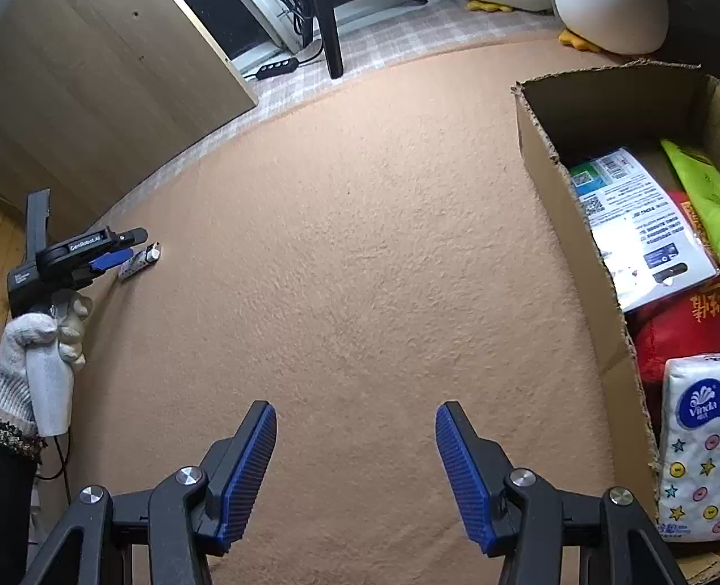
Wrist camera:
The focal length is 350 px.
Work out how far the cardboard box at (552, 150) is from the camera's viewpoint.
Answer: Maybe 13.5 cm.
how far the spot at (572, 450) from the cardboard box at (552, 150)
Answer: I'd say 14.8 cm.
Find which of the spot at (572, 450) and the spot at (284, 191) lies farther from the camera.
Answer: The spot at (284, 191), by depth.
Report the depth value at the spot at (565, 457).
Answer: It's 14.4 cm away.
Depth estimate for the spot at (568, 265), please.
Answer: Estimated at 17.8 cm.
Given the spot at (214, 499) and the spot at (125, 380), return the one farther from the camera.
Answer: The spot at (125, 380) lies farther out.
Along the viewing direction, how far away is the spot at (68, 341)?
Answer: 25.6 cm, roughly.
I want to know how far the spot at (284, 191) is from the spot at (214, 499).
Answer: 26.9 cm or so.
